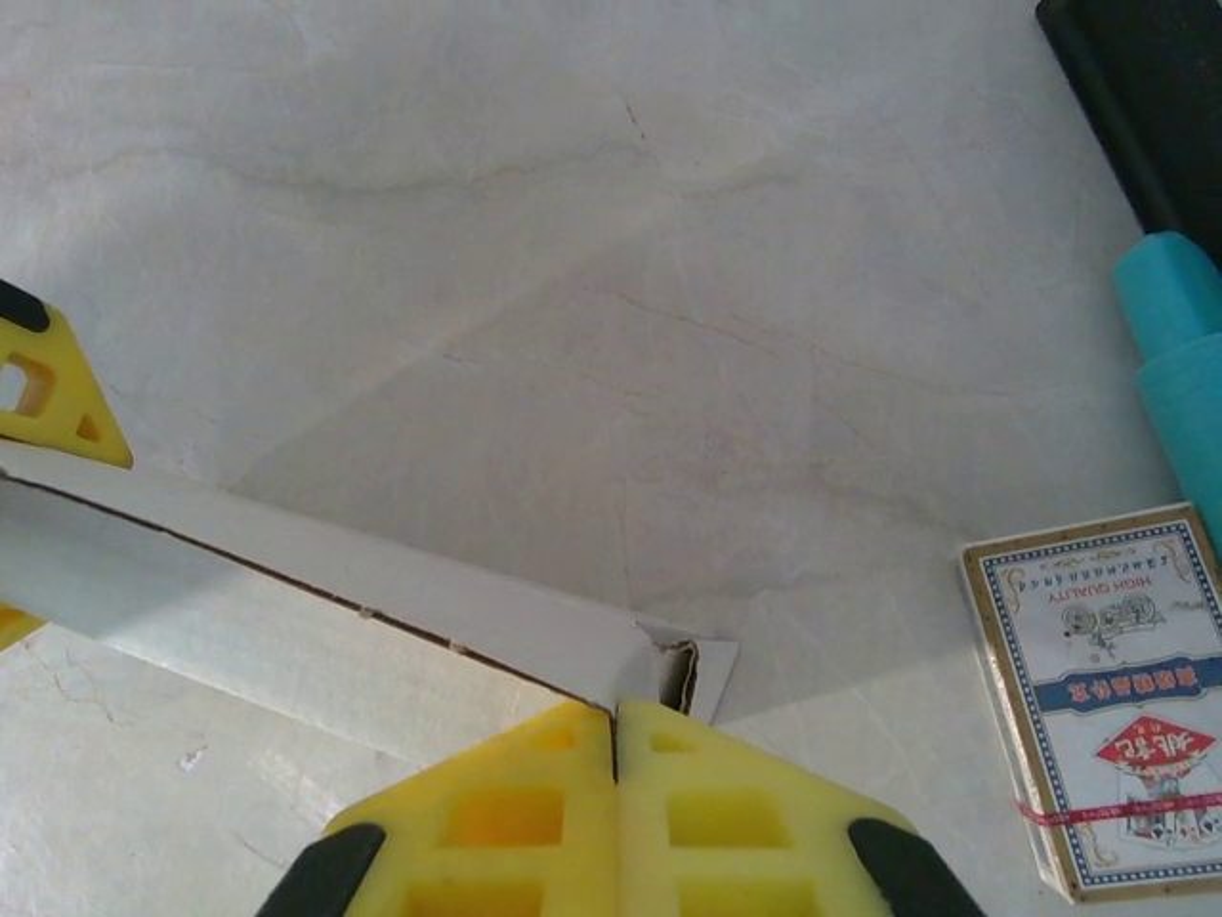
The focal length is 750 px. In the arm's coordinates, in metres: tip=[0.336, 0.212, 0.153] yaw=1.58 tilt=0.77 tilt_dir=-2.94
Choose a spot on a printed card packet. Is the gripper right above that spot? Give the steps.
Printed card packet: at (1108, 698)
Where the gripper would land: (699, 710)
Offset right in the picture ≈ 0.105 m
Offset up in the picture ≈ 0.003 m
Picture right, in the arm's axes = (cos(yaw), sin(yaw)) = (cos(1.58), sin(1.58)) = (-0.009, 1.000)
Picture up, in the arm's axes = (-sin(yaw), cos(yaw)) = (-1.000, -0.009)
Move = offset right × picture right + offset up × picture up = 0.105 × (-0.009, 1.000) + 0.003 × (-1.000, -0.009) = (-0.004, 0.105) m
New position = tip + move = (0.336, 0.212) + (-0.004, 0.105) = (0.332, 0.317) m
Distance to move = √((-0.004)² + 0.105²) = 0.105 m
Lined up (within 0.02 m)? 0.105 ≥ 0.02, so no
